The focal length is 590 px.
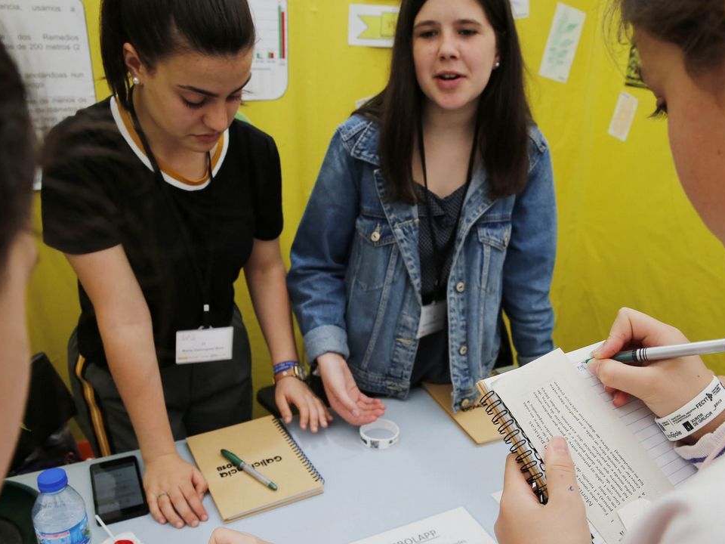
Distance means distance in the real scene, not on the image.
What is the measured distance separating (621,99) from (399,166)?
1.47 metres

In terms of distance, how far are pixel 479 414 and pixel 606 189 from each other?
5.34 ft

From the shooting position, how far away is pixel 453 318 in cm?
142

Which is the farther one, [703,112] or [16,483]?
[16,483]

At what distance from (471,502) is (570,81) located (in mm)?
1988

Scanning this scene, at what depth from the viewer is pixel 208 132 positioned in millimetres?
1191

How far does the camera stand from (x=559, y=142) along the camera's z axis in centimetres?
254

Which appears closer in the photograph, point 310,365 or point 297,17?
point 310,365

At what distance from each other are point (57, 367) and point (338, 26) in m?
1.44

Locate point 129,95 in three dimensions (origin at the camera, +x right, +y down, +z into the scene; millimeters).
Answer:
(-458, -347, 1188)

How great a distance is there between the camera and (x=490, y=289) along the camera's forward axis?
1.46m

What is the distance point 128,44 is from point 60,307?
3.59ft

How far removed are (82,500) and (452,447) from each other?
26.2 inches

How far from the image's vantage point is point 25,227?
0.40 m

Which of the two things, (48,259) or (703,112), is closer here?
(703,112)

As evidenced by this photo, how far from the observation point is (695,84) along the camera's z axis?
20.5 inches

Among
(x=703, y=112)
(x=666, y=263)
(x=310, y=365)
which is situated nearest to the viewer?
(x=703, y=112)

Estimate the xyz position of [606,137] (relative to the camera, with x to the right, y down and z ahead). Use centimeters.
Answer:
(104, -57, 249)

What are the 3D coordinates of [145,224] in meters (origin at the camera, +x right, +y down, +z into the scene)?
(-0.45, -0.10, 1.24)

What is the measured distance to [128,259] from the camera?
1186 millimetres

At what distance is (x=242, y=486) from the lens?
106 cm

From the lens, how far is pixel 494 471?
1.12m

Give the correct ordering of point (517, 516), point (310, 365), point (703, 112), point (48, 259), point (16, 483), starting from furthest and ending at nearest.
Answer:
point (48, 259)
point (310, 365)
point (16, 483)
point (517, 516)
point (703, 112)
